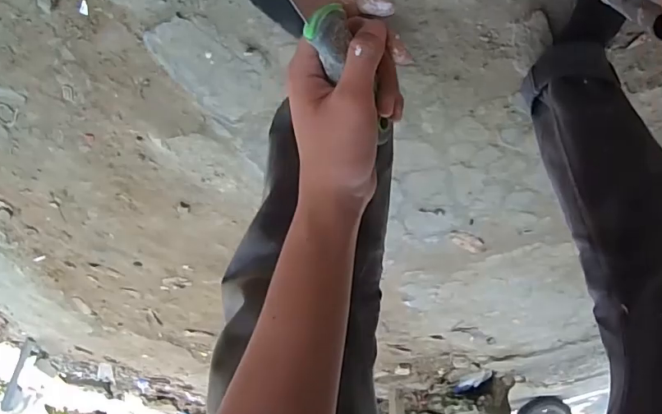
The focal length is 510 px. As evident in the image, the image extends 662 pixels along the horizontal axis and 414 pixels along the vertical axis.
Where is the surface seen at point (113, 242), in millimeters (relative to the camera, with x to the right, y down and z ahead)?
(-553, 99, 1192)

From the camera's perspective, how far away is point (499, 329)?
4.712 ft

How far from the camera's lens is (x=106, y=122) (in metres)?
0.848

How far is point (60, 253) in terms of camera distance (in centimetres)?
126.5

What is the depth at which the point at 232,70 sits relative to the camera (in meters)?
0.699

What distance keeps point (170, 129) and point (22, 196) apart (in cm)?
54.1

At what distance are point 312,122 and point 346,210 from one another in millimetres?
60

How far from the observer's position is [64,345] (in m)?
1.827

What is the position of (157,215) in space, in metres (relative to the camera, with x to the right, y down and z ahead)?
(-0.378, 0.025, 1.052)

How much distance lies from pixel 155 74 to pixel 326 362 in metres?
0.593

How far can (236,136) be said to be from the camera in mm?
821

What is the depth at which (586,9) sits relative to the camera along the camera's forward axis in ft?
1.961

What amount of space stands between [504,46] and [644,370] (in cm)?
47.8

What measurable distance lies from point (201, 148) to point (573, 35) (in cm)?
63.0

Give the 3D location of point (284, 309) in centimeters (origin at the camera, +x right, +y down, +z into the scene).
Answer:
(-3.0, 6.3, 30.9)

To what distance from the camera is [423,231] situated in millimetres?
998

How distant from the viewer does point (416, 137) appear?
2.603 ft
